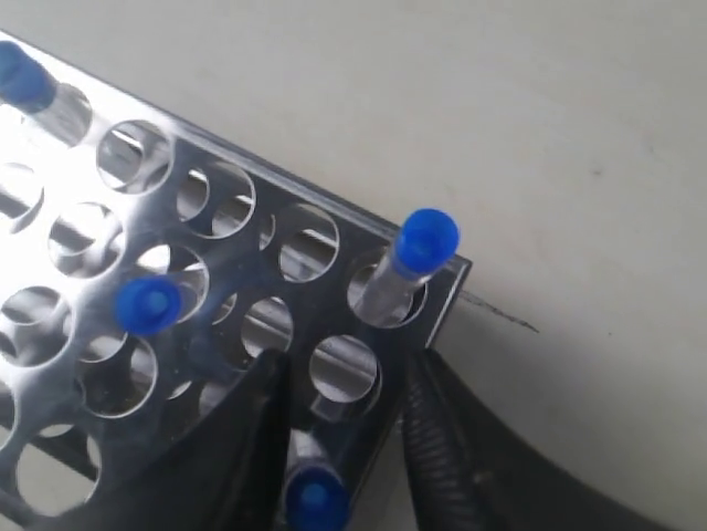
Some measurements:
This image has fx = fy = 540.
1. Say the depth of pixel x=440, y=323.
A. 137 millimetres
B. 93 millimetres
C. 63 millimetres
A
2. Please tell me the depth of pixel x=434, y=310 as seen from the camera.
A. 240 millimetres
B. 137 millimetres
C. 45 millimetres
D. 79 millimetres
B
3. Which one is more in the foreground, pixel x=611, y=492 or pixel x=106, y=43?
A. pixel x=106, y=43
B. pixel x=611, y=492
B
